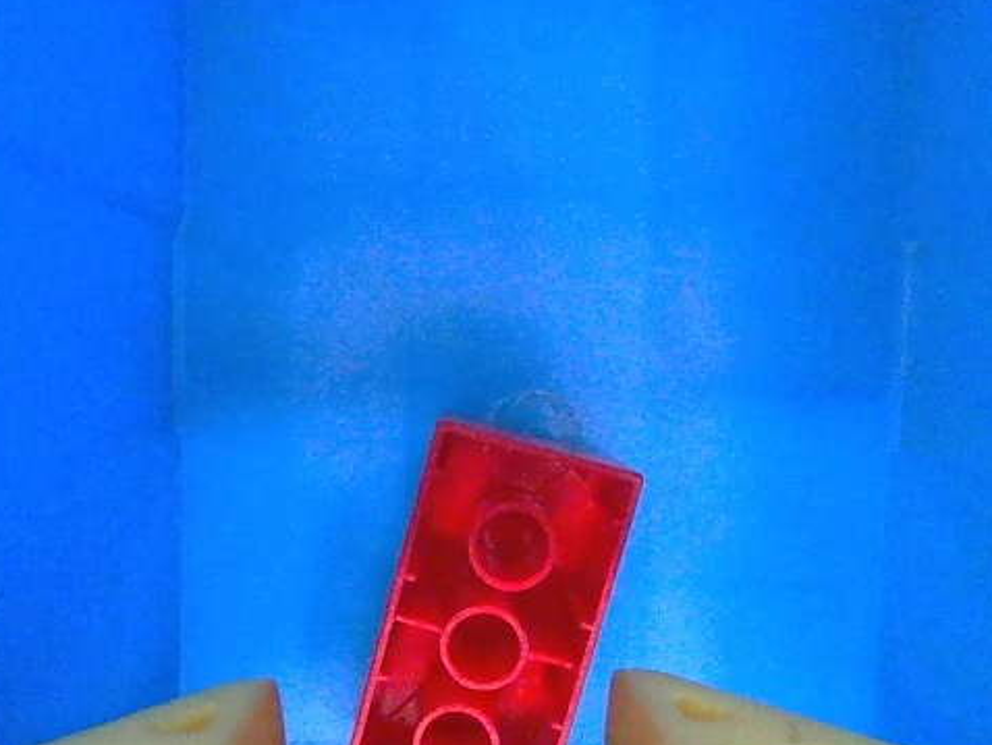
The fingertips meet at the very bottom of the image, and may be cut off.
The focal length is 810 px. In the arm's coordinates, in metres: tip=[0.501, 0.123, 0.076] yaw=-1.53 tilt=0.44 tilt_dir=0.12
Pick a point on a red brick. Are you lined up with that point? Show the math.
Red brick: pixel (497, 640)
Going straight down, the gripper lands at: (454, 642)
Error right in the picture ≈ 0.007 m
Error up in the picture ≈ 0.000 m
Picture right, in the arm's axes = (cos(yaw), sin(yaw)) = (cos(-1.53), sin(-1.53)) = (0.041, -0.999)
Picture up, in the arm's axes = (-sin(yaw), cos(yaw)) = (0.999, 0.041)
Move = error right · picture right + error up · picture up = 0.007 · (0.041, -0.999) + 0.000 · (0.999, 0.041) = (0.000, -0.007) m
Target = tip + move = (0.501, 0.123) + (0.000, -0.007) = (0.501, 0.116) m
Distance to move = √(0.000² + (-0.007)²) = 0.007 m
Lined up (within 0.02 m)? 0.007 < 0.02, so yes
